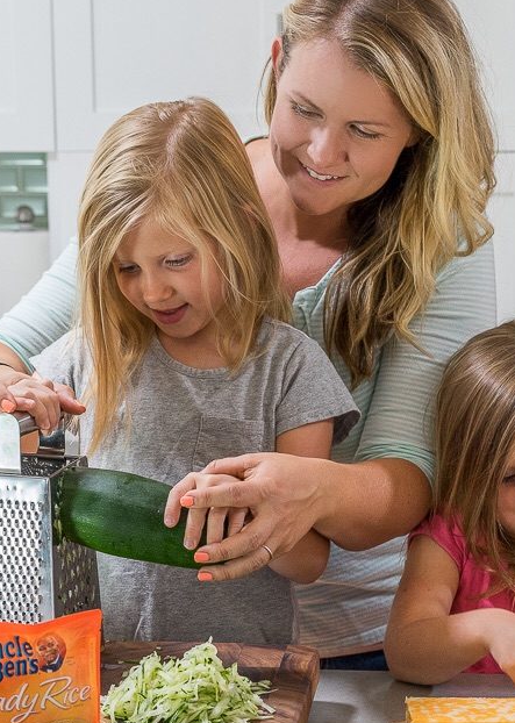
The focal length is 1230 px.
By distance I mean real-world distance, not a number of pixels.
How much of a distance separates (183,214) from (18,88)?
4.59 feet

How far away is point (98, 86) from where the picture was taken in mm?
2463

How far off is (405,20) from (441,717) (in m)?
0.71

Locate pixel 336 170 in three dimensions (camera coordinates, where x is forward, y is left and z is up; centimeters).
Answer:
(132, -8, 20)

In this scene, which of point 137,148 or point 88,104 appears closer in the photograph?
point 137,148

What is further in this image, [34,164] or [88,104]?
[34,164]

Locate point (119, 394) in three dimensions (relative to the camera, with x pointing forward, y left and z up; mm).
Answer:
(1327, 149, -36)

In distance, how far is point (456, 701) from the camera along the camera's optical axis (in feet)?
3.58

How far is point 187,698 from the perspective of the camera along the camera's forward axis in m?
1.00

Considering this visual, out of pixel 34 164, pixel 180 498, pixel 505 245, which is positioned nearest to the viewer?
pixel 180 498

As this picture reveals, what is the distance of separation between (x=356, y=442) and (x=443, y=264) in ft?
0.77

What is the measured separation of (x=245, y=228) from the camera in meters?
1.27

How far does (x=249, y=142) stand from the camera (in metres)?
1.65

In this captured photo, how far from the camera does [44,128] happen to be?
2.49 m

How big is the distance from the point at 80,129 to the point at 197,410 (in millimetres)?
1303

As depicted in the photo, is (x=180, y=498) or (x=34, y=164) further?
(x=34, y=164)

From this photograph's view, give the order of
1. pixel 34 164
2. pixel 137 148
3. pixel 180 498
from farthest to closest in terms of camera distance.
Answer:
pixel 34 164 > pixel 137 148 > pixel 180 498

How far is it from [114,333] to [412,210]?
367 mm

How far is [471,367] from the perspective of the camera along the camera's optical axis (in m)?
1.40

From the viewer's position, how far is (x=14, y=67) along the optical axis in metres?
2.48

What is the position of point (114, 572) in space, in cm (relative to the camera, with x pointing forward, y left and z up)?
(132, 15, -23)

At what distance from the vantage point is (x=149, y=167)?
123 cm

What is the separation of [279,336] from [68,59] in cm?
133
